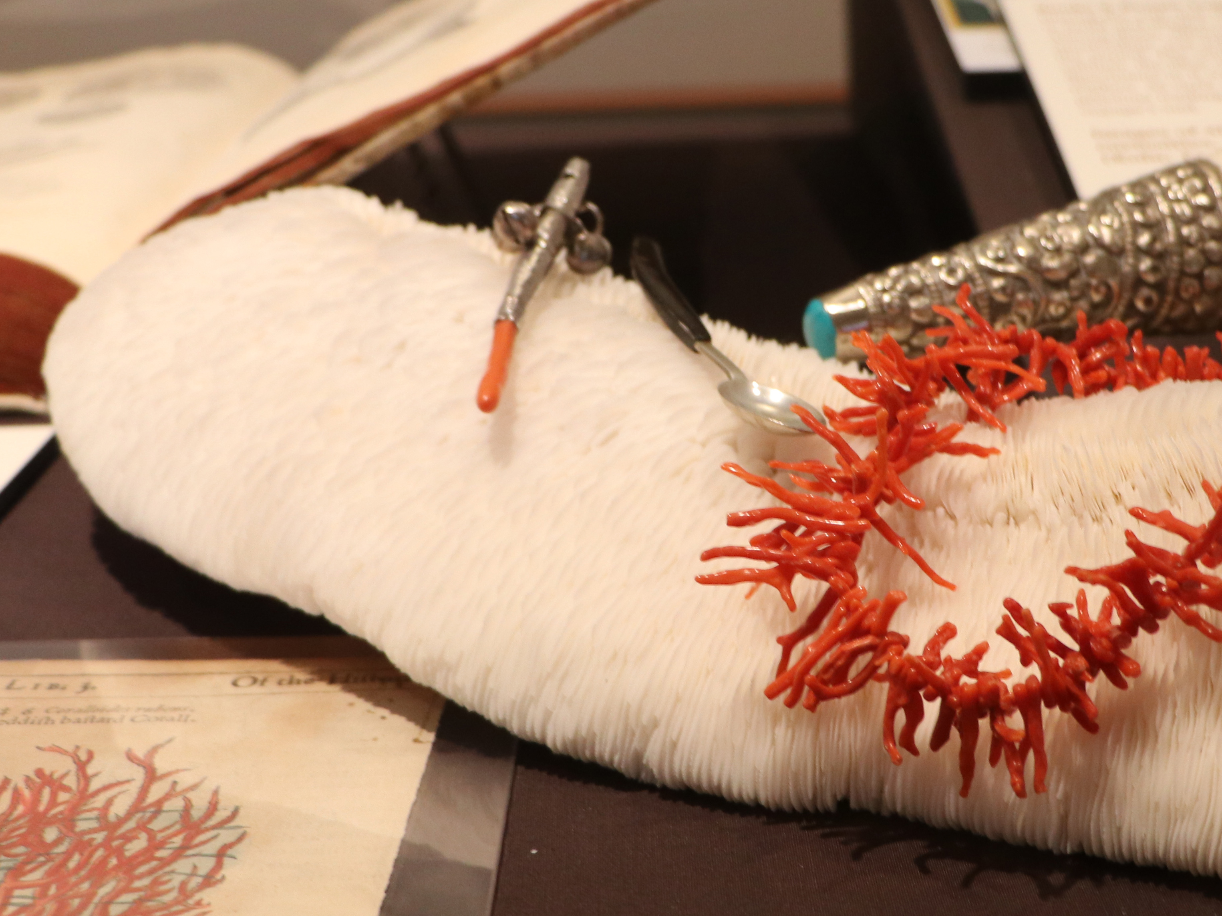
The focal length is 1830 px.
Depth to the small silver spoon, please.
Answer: 323 mm
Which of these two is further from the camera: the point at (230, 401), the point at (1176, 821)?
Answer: the point at (230, 401)
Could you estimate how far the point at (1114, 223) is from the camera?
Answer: 345 mm
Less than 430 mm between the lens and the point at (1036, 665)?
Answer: yes
